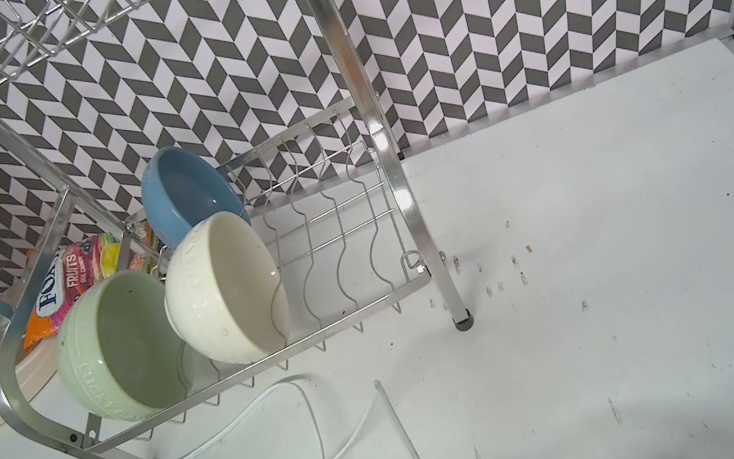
**Question:** Which is closer to where the photo was taken from, point (295, 196) or point (596, 145)?
**Answer:** Between point (295, 196) and point (596, 145), the lens is nearest to point (596, 145).

**Question:** How far does point (106, 246) lie from the point of view of this shot?
**Answer:** The estimated depth of point (106, 246) from the camera is 560 millimeters.

**Question:** Work out whether point (17, 322) or point (464, 162) is the more distant one.
**Answer:** Between point (464, 162) and point (17, 322), the one that lies farther from the camera is point (464, 162).

**Question:** What's the depth to point (681, 273)?
**Answer:** Looking through the camera, point (681, 273) is about 340 millimeters away.

**Question:** Determine whether point (368, 379) is positioned at a distance of less than 200 millimeters from the camera.
**Answer:** no

